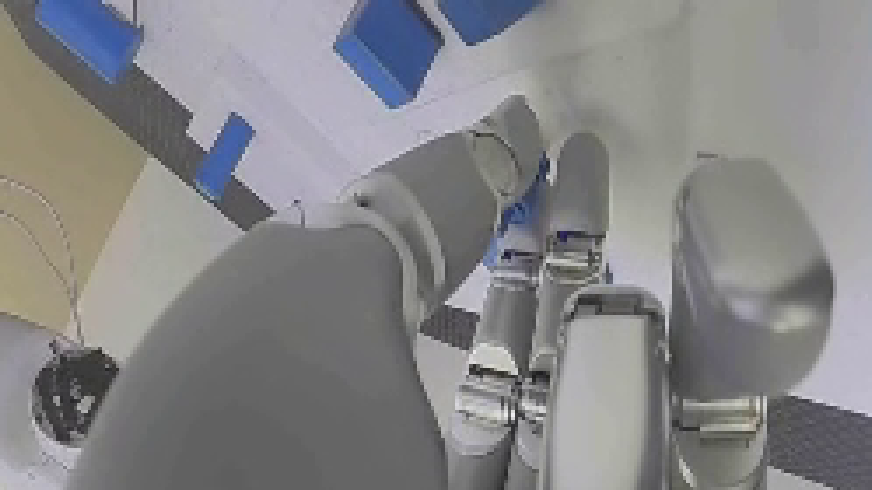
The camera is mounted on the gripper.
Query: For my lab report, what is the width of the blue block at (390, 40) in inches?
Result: roughly 0.9 inches
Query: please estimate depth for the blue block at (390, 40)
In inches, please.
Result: Depth: 4.1 inches.
